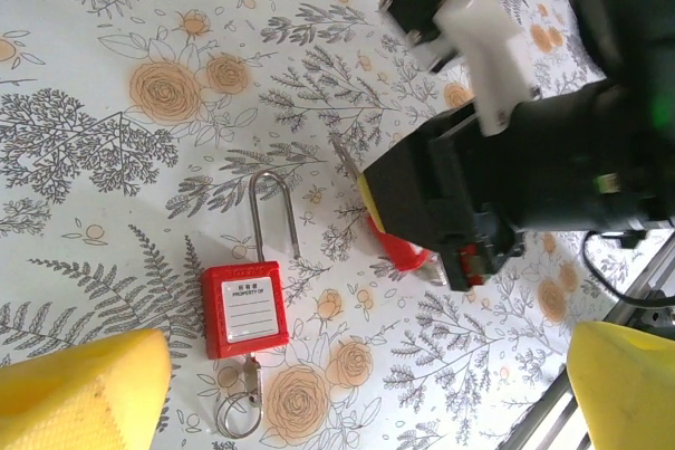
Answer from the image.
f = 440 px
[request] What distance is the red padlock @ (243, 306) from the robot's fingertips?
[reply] Approx. 0.145 m
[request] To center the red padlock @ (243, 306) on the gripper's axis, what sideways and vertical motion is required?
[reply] Left: 0.062 m / down: 0.080 m
